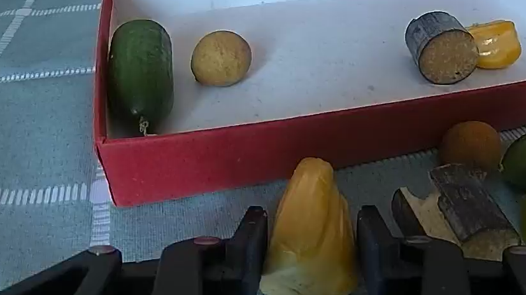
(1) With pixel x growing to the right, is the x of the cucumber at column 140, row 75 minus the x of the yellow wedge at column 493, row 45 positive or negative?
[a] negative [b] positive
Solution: a
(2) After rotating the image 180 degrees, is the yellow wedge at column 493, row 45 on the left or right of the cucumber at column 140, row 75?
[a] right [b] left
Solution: b
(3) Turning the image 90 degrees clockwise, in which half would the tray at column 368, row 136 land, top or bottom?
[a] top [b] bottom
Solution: b
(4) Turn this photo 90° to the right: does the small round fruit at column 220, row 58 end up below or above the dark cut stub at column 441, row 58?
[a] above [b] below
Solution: a
